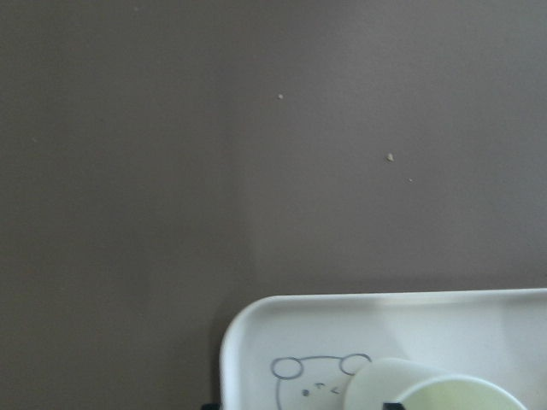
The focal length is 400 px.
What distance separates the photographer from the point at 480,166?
0.265 meters

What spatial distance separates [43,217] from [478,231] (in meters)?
0.268

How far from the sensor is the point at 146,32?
0.253m

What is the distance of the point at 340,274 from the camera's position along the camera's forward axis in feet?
0.802

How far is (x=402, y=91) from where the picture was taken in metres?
0.267

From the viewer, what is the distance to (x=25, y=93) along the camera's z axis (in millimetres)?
239

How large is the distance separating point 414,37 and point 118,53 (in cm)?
19.7

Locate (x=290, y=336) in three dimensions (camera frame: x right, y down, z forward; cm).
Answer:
(1.0, 7.6, 23.4)

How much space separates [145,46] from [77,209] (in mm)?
110

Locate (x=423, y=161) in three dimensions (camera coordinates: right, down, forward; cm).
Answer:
(9.8, -3.0, 26.1)

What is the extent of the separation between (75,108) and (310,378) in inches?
8.44

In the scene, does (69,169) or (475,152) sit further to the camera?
(475,152)

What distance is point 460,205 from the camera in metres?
0.260

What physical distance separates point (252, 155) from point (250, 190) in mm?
22

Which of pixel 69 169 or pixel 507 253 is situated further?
pixel 507 253

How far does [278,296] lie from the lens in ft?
0.758

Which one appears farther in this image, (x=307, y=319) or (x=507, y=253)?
(x=507, y=253)

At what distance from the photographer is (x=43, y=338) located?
0.221 metres

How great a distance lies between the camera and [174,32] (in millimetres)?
255

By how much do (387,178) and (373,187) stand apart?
11 millimetres

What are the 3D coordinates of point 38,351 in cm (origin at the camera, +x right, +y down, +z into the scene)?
(-13.1, 8.0, 22.0)
